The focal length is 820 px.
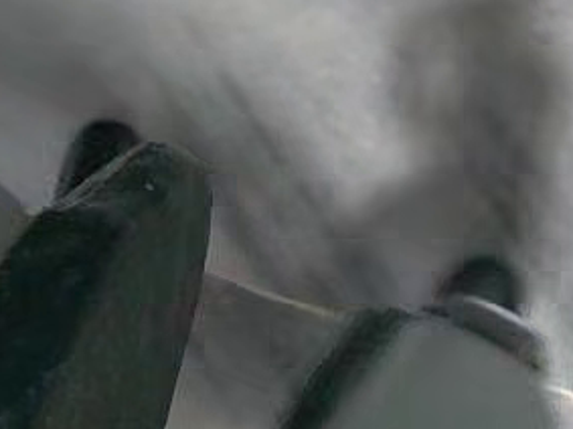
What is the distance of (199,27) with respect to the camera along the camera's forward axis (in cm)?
65.7

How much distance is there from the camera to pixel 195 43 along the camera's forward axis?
2.160 feet

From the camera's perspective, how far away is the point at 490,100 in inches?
24.17

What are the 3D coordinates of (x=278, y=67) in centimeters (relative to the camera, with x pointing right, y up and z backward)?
(-0.6, 11.6, -64.6)

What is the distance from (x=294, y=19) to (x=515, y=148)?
201mm

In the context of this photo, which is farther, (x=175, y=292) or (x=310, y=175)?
(x=310, y=175)

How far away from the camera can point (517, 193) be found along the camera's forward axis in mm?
612

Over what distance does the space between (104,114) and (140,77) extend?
0.137ft

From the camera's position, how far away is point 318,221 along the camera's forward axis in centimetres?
64.4

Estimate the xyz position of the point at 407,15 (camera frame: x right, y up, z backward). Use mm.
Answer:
(94, 156, -624)

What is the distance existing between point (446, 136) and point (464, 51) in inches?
2.68

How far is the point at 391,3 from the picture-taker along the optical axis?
2.054 feet

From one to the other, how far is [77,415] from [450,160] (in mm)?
575

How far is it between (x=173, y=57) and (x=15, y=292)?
61.1 centimetres

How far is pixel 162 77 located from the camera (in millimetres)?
665

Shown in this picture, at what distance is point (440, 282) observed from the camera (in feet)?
2.06

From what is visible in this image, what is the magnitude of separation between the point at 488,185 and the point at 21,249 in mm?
570

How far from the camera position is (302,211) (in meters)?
0.65

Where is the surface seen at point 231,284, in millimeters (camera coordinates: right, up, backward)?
(-41, -54, -659)

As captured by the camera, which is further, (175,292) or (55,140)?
(55,140)
